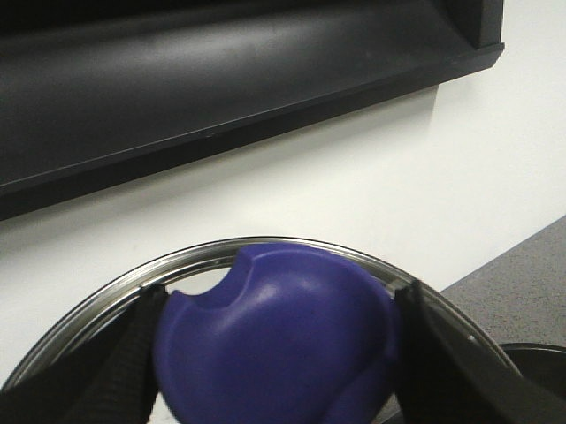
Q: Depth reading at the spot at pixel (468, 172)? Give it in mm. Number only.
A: 571
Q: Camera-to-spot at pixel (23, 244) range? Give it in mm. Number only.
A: 334
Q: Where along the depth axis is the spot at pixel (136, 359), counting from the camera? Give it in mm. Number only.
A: 84
